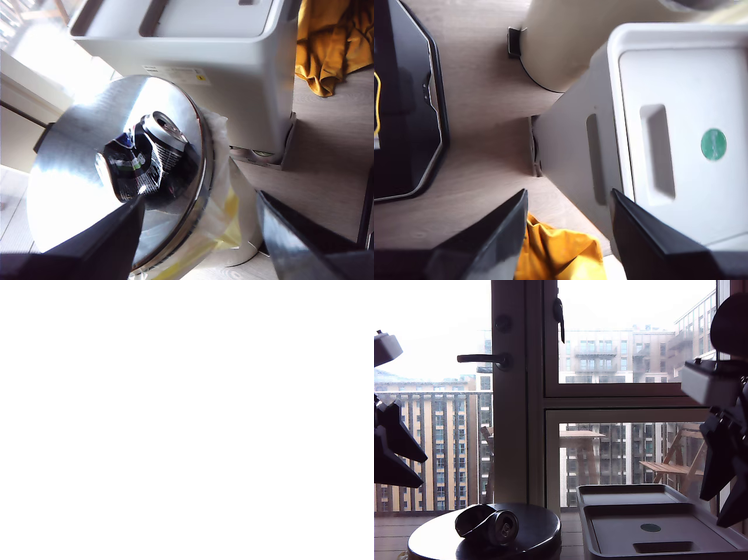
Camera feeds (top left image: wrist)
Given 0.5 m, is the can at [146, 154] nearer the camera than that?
Yes.
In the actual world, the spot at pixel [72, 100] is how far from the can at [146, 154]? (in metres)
0.438 m.
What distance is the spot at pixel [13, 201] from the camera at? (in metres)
1.312 m.
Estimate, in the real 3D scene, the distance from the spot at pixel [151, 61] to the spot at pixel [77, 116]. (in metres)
0.155 m.
